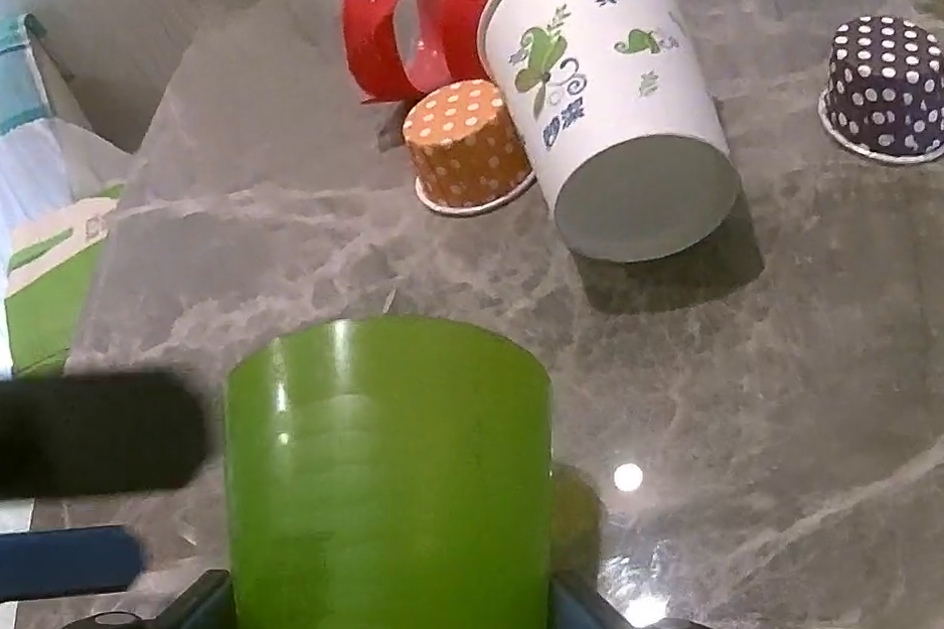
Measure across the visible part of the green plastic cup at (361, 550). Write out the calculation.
Real span: about 5.3 cm
Edge pixels: (232, 553), (548, 547)
Apparent span = sqrt((548 - 232)^2 + (553 - 547)^2) = 316 px
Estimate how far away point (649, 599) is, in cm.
15.8
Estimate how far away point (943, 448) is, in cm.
14.1
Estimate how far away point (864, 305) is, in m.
0.17
